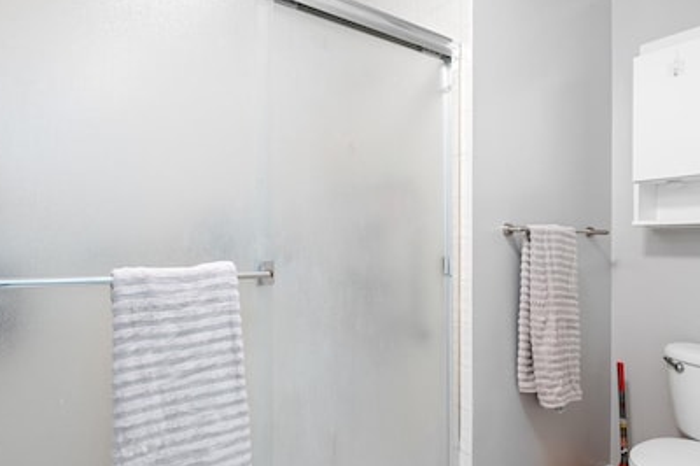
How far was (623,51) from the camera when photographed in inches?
88.6

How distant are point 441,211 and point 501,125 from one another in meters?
0.39

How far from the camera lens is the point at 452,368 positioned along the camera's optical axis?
1.68 meters

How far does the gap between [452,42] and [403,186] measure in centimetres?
55

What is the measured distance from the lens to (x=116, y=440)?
0.88m

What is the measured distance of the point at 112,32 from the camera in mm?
1014

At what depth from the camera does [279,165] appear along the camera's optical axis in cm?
127

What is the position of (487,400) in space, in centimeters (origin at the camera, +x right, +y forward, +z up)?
(49, 168, -60)

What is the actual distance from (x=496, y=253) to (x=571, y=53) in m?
0.99

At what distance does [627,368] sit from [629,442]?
34cm

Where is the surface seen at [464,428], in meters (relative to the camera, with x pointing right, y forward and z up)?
(0.40, 1.65, -0.69)

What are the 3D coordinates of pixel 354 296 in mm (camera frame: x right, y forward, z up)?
(9, 1441, -201)

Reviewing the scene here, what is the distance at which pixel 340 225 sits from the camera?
4.62 ft

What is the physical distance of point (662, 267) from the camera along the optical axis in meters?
2.11

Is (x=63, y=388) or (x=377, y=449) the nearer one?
(x=63, y=388)

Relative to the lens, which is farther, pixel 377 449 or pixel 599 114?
pixel 599 114

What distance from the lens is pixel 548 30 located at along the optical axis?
1975 mm

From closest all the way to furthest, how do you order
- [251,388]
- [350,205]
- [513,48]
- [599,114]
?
[251,388] < [350,205] < [513,48] < [599,114]

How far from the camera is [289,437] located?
4.13 ft

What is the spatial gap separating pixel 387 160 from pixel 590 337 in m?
1.31

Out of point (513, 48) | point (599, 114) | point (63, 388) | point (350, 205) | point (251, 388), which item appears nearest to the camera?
point (63, 388)

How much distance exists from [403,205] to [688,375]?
4.20 feet

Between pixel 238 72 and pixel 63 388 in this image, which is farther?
pixel 238 72
